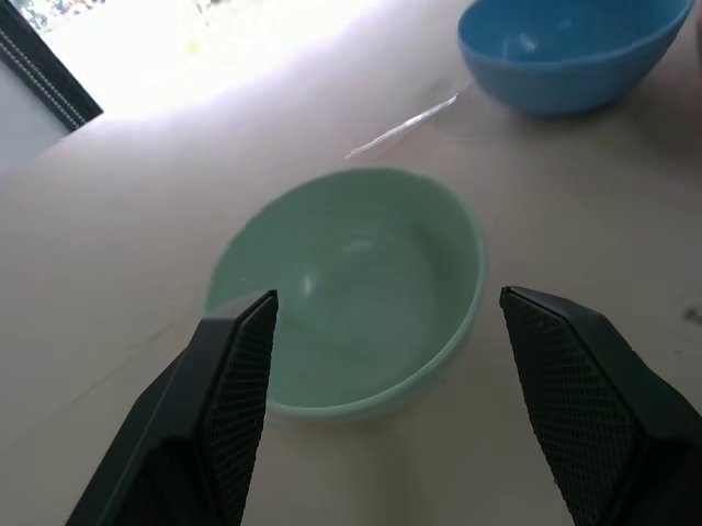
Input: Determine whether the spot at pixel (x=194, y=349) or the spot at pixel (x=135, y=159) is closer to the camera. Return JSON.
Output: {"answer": "spot at pixel (x=194, y=349)"}
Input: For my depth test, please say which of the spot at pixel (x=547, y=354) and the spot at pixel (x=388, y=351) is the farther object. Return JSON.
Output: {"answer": "spot at pixel (x=388, y=351)"}
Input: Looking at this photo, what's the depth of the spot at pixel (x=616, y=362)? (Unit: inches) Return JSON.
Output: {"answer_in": 2.6}
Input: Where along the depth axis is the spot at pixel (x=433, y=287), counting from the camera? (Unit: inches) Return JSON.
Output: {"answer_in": 8.7}
